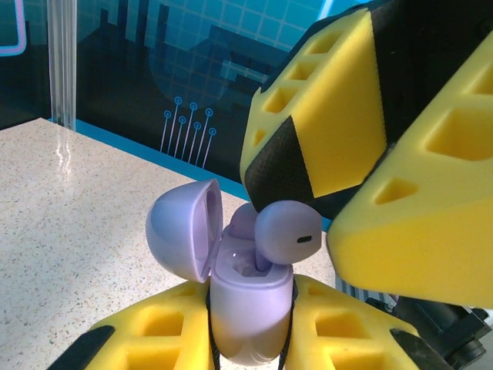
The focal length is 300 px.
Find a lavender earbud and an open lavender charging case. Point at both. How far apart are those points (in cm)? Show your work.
Lavender earbud: at (286, 234), depth ≈ 6.8 cm
Open lavender charging case: at (250, 297), depth ≈ 6.3 cm
Gap in the image plane ≈ 1.5 cm
Depth gap = 6.8 - 6.3 = 0.5 cm
Total distance = sqrt(gap in the image plane^2 + depth gap^2) = sqrt(1.5^2 + 0.5^2) = 1.6 cm
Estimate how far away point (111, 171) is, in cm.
58.6
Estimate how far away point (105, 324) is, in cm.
6.2
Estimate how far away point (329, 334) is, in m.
0.068
